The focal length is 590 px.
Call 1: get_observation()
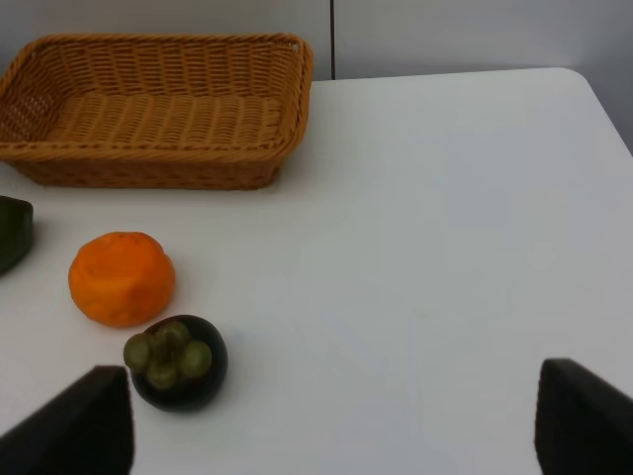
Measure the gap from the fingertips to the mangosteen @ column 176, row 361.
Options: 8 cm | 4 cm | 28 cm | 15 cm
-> 28 cm
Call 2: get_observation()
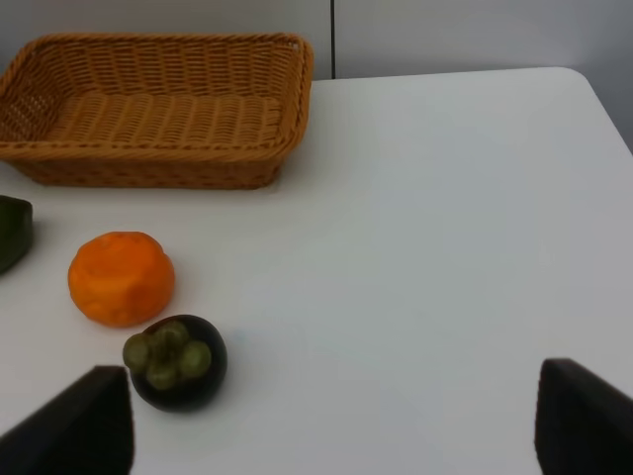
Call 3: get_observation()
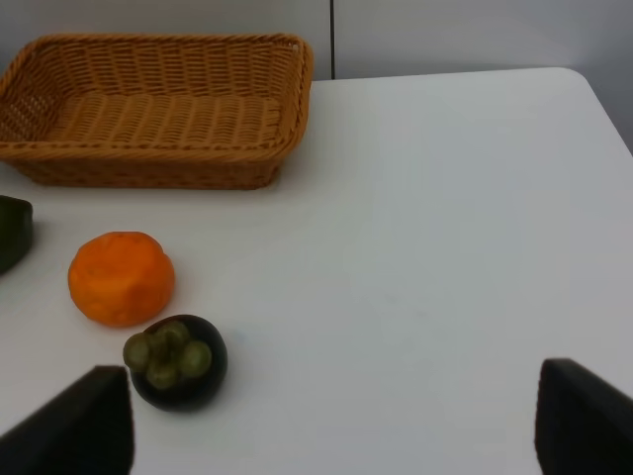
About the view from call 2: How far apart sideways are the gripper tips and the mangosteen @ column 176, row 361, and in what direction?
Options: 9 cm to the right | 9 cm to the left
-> 9 cm to the left
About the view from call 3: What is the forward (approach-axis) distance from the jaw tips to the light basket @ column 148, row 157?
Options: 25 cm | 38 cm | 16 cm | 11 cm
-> 38 cm
